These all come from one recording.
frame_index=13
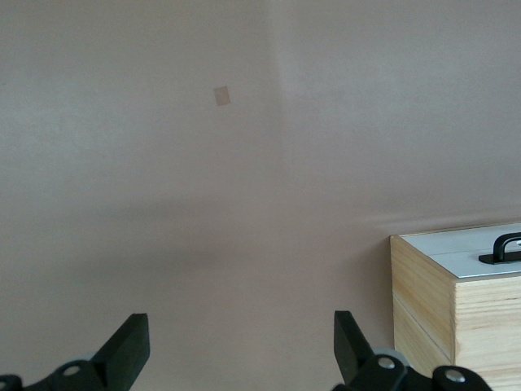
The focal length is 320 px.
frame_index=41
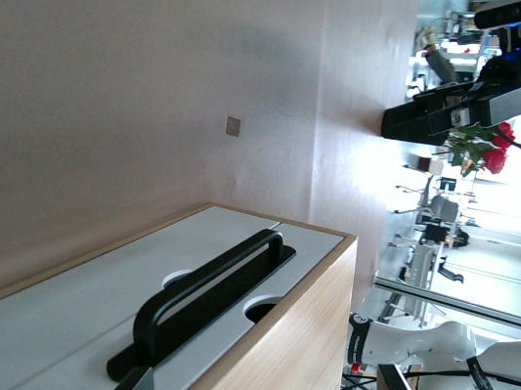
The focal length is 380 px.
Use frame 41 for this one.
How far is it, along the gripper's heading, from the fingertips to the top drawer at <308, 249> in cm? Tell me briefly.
22.2 centimeters along the approach axis.
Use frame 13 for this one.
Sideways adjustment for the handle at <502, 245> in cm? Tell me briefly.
Around 33.5 centimeters right.
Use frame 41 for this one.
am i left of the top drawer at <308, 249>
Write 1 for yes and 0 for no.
1
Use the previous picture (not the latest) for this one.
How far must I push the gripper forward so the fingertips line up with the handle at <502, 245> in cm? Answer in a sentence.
That'd be 26.1 centimeters.
